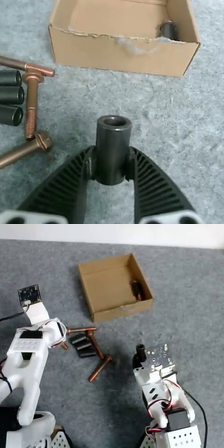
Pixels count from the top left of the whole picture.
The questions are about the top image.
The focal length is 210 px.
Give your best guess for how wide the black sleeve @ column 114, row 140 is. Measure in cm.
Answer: 1.8cm.
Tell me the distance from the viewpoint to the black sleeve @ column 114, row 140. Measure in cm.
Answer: 11.5cm.
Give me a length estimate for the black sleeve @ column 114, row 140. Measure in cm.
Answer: 4.2cm.
